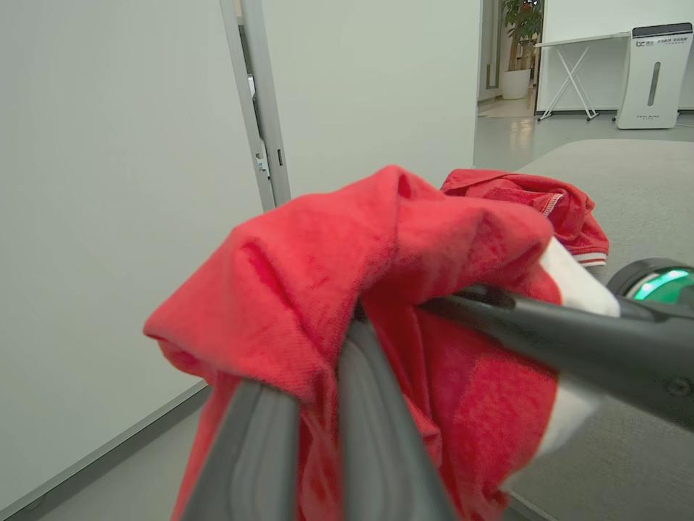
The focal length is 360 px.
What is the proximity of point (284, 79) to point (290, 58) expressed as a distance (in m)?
0.046

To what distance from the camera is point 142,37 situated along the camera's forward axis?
19.41 inches

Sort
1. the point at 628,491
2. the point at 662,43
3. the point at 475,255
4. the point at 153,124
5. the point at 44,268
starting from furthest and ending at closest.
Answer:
1. the point at 662,43
2. the point at 153,124
3. the point at 44,268
4. the point at 628,491
5. the point at 475,255

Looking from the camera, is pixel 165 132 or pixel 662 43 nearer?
pixel 165 132

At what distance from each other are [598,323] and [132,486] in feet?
2.561

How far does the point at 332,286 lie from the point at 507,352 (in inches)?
2.59

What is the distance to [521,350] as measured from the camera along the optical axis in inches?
4.29

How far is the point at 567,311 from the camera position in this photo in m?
0.103

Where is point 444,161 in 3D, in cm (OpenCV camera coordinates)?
(34.0, -34.5, 126.6)

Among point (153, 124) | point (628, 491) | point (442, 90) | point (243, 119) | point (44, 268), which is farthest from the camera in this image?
point (442, 90)

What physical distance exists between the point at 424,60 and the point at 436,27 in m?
0.107

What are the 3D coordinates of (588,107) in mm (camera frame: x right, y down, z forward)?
(2289, -1453, 3492)

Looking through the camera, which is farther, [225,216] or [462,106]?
[462,106]

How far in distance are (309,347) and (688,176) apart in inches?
36.79

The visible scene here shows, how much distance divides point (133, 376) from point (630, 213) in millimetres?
877

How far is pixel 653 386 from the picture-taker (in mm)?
94

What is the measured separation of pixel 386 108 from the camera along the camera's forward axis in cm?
96.3

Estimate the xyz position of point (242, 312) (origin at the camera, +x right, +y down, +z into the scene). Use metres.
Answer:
(-0.023, 0.011, 0.075)

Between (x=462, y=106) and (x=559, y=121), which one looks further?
(x=559, y=121)

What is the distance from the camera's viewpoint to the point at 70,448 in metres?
0.548

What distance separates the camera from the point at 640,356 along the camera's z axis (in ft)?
0.307

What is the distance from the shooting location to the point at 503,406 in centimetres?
10.7

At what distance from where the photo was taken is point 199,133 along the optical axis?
0.600m
